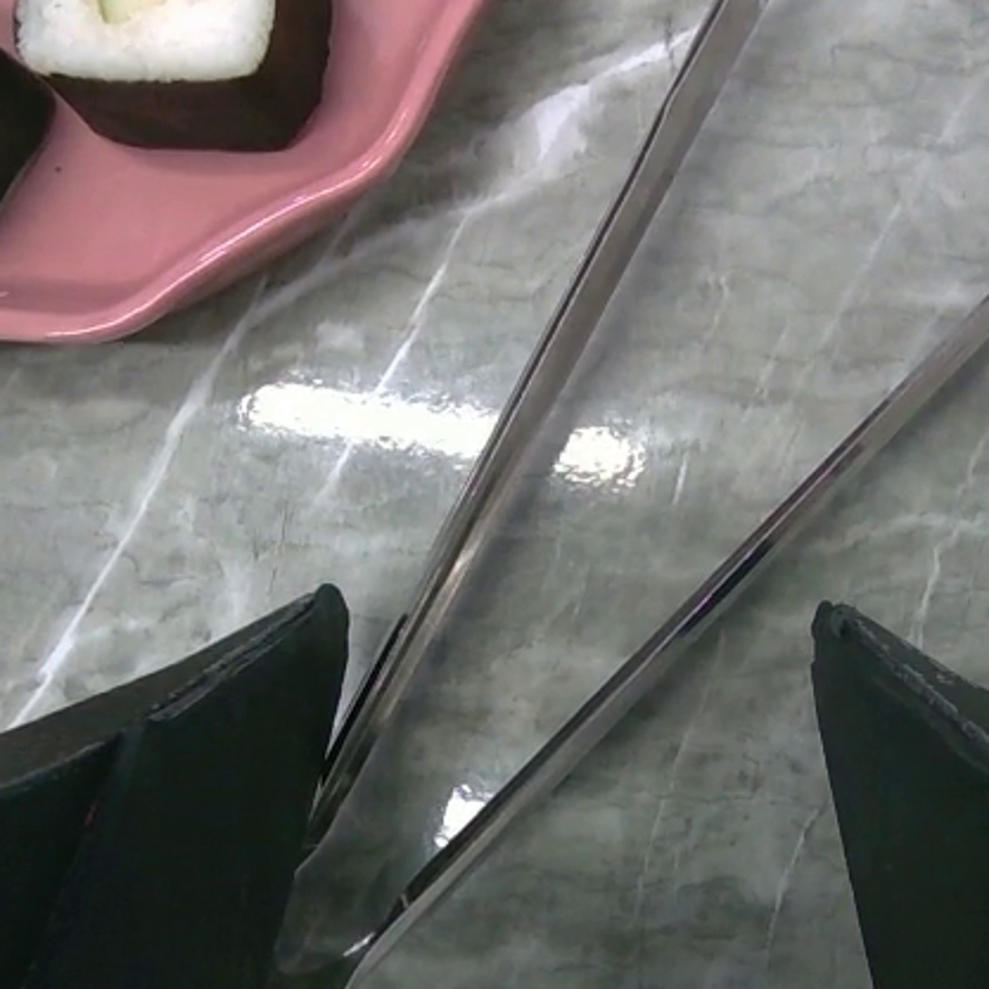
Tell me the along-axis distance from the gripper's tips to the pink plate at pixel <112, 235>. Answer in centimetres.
6.0 centimetres more.
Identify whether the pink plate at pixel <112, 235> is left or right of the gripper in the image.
Hmm, left.
